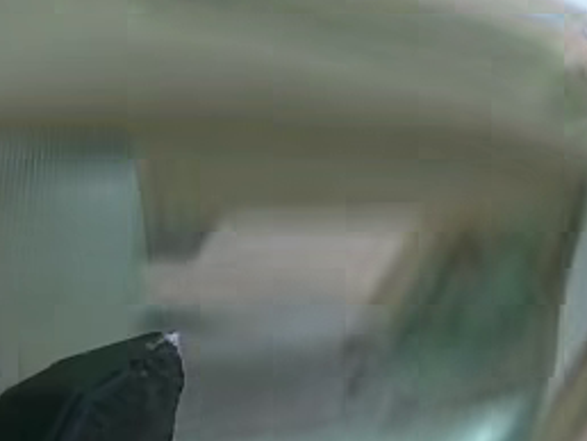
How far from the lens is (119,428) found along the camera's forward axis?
8.3 cm

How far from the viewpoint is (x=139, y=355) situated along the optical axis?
0.304 feet

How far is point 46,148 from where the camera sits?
5.90 inches

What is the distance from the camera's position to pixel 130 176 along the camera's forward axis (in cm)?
15.7

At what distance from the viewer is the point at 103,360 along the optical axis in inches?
3.58

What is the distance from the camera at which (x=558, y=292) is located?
0.242m

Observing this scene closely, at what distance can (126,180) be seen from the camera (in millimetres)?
158

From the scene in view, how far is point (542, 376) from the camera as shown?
0.839ft
